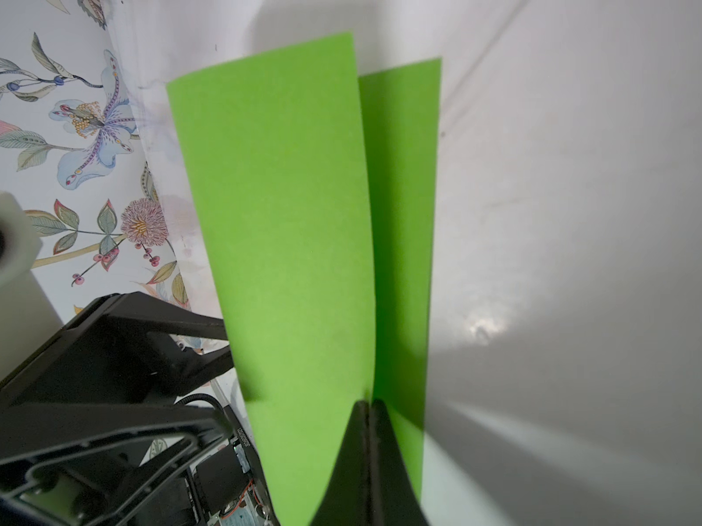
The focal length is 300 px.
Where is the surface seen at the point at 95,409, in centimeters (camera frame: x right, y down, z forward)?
(-9.8, 5.3, 12.1)

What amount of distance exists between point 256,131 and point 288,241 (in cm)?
2.8

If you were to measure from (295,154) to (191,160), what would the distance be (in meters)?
0.040

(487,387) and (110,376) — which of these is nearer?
(487,387)

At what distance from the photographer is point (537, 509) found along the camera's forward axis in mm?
67

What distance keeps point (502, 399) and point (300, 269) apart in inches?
2.37

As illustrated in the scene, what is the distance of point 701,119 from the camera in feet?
0.102

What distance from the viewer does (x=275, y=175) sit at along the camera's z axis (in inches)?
3.07

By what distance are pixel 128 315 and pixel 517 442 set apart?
18.1cm

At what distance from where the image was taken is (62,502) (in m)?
0.128

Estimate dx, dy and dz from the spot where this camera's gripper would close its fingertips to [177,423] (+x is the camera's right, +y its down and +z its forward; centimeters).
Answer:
(-7.1, 1.2, 2.4)

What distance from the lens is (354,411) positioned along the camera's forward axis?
8.8 cm

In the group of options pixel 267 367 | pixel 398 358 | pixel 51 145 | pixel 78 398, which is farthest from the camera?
pixel 51 145

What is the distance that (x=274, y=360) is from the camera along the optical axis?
0.113m

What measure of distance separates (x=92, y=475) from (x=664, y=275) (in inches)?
7.66

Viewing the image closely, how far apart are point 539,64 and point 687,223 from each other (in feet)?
0.092

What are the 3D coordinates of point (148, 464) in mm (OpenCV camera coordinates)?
(-90, 84, 140)

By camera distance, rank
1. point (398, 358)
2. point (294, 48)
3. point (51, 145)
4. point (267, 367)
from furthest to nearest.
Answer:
point (51, 145) → point (267, 367) → point (398, 358) → point (294, 48)

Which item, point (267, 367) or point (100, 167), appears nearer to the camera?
point (267, 367)

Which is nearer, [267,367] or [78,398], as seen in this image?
[267,367]

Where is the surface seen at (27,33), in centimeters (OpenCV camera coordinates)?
(-52.5, -35.1, 48.7)

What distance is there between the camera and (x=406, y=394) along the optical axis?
0.291 ft

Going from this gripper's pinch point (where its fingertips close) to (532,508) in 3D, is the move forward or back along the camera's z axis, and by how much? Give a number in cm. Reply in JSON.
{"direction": "back", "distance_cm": 2.8}

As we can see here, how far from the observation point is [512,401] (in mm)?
64

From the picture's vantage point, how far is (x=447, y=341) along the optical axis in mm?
75

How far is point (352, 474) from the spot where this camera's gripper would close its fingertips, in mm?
30

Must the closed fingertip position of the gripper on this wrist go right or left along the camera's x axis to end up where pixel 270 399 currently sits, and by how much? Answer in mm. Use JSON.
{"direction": "left", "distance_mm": 37}
